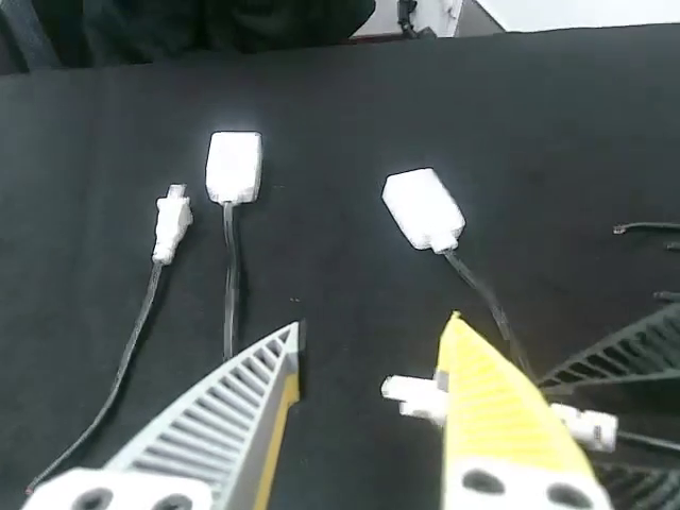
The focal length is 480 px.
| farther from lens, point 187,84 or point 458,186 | point 187,84 |
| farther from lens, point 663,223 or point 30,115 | point 30,115 |
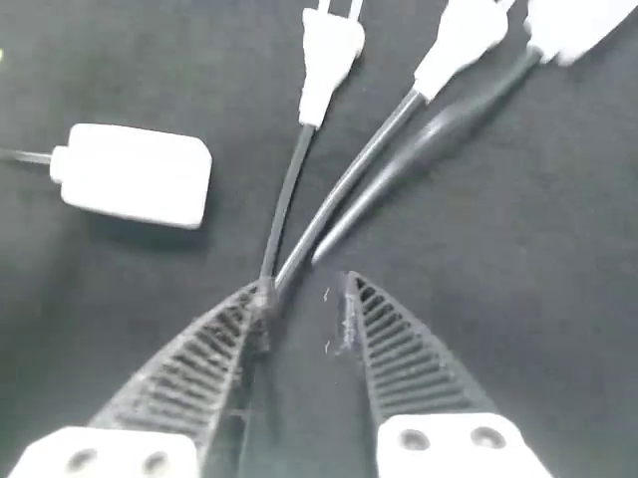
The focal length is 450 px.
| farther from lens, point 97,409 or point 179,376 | point 97,409 |
